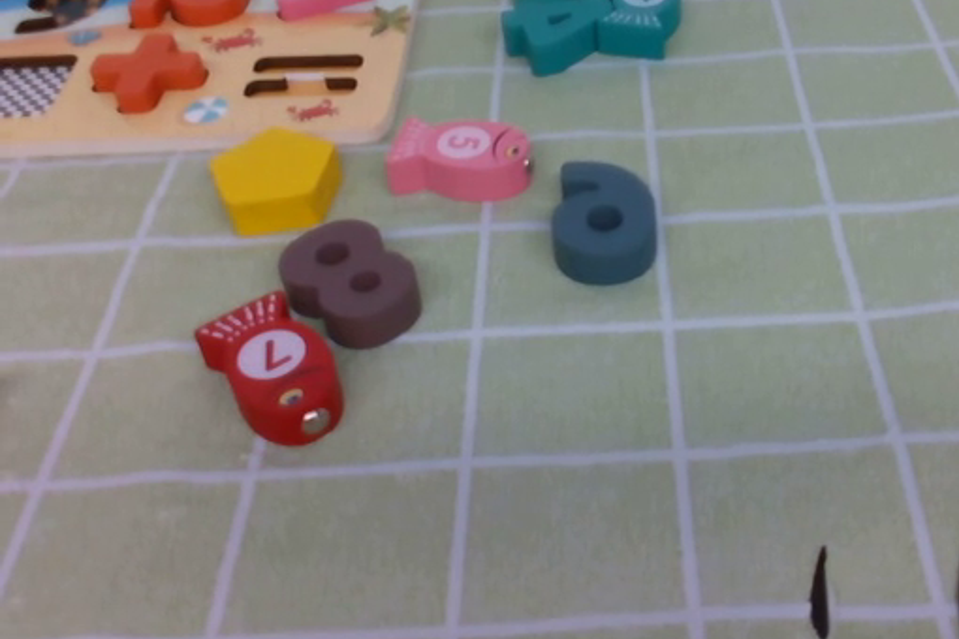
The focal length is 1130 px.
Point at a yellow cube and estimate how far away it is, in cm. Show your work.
Location: (277, 183)
Edges: (221, 195), (339, 165)
Apparent size = √((339 - 221)² + (195 - 165)²) = 122 px
Actual size ≈ 4.1 cm
Depth = focal length × actual size / apparent size = 1130 × 4.1 / 122 = 38.0 cm
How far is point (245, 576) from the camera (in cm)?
28.9
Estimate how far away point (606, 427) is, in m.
0.32
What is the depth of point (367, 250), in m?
0.35
